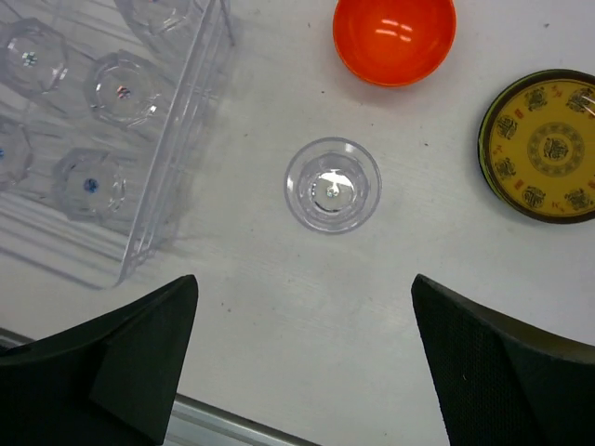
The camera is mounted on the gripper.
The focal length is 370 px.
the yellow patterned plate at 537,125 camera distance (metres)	0.365
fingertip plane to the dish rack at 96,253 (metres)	0.166
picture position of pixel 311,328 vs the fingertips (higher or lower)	lower
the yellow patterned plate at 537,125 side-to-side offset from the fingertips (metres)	0.236 right
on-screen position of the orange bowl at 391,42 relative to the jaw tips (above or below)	above
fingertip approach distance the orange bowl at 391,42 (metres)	0.295
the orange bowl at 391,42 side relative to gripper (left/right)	right
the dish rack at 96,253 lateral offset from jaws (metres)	0.242 left
